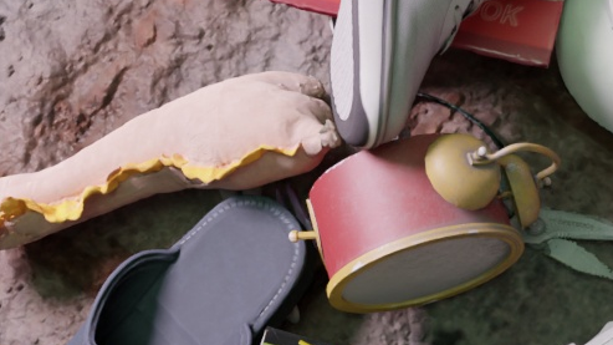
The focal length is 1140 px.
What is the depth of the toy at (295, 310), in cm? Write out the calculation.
Opposite edges: (232, 191), (298, 321)
Actual size: about 9.5 cm
Apparent size = sqrt((298 - 232)^2 + (321 - 191)^2) = 146 px
Distance from the camera = focal length * actual size / apparent size = 1140 * 9.5 / 146 = 74.2 cm
